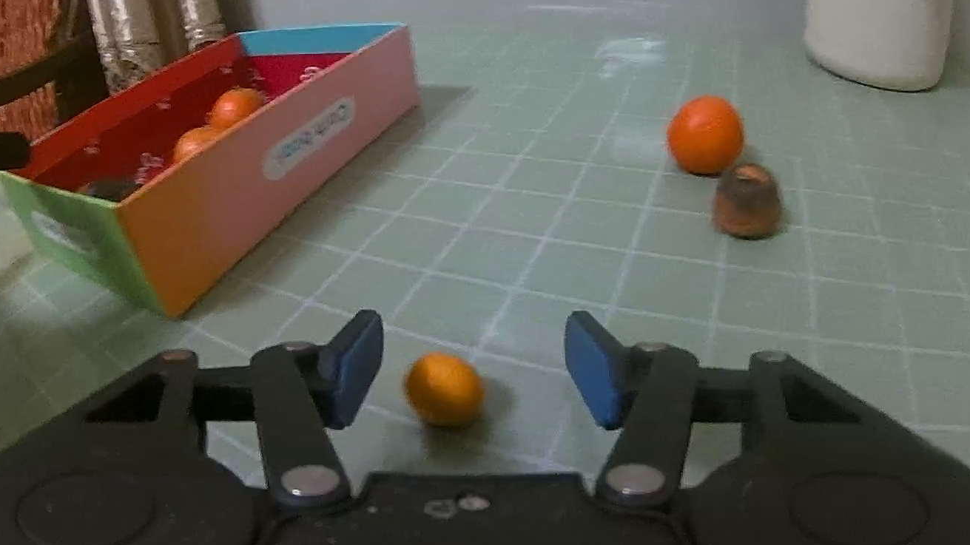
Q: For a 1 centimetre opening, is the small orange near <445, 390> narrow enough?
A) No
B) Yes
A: A
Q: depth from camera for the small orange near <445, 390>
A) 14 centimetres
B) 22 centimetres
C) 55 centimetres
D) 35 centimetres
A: A
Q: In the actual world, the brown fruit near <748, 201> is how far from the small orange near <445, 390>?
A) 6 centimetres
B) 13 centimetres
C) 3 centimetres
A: B
